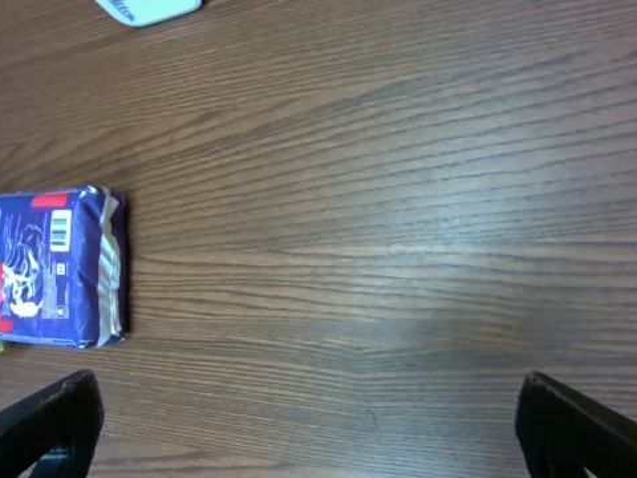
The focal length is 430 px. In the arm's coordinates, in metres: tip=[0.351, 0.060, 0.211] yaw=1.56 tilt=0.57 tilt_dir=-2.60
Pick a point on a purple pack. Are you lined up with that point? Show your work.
Purple pack: at (52, 271)
Spot straight below the gripper: (408, 301)
Offset right in the picture ≈ -0.279 m
Offset up in the picture ≈ 0.017 m
Picture right, in the arm's axes = (cos(yaw), sin(yaw)) = (cos(1.56), sin(1.56)) = (0.011, 1.000)
Picture up, in the arm's axes = (-sin(yaw), cos(yaw)) = (-1.000, 0.011)
Move = offset right × picture right + offset up × picture up = -0.279 × (0.011, 1.000) + 0.017 × (-1.000, 0.011) = (-0.020, -0.279) m
Goal = tip + move = (0.351, 0.060) + (-0.020, -0.279) = (0.331, -0.219) m
Length of the move = √((-0.020)² + (-0.279)²) = 0.280 m
Lined up (within 0.02 m)? 0.280 ≥ 0.02, so no
